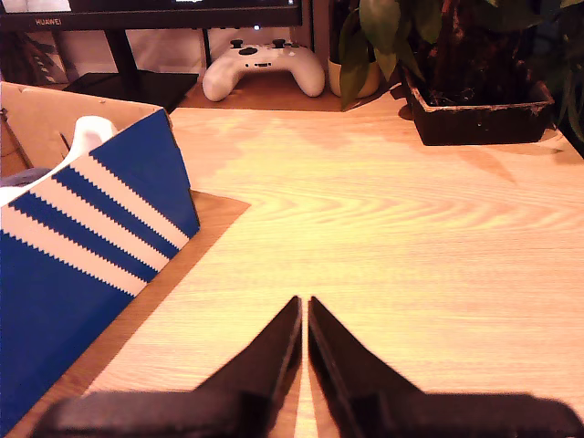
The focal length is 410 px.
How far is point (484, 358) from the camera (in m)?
0.243
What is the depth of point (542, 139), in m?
0.429
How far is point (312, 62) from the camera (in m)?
0.535
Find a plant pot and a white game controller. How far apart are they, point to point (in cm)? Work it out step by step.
Plant pot: pixel (516, 122), depth ≈ 40.6 cm
White game controller: pixel (286, 57), depth ≈ 53.9 cm
Offset in the image plane ≈ 25.4 cm
Depth offset = 53.9 − 40.6 = 13.3 cm
Total distance = √(offset in the image plane² + depth offset²) = √(25.4² + 13.3²) = 28.7 cm
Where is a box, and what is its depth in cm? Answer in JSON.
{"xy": [94, 228], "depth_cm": 25.1}
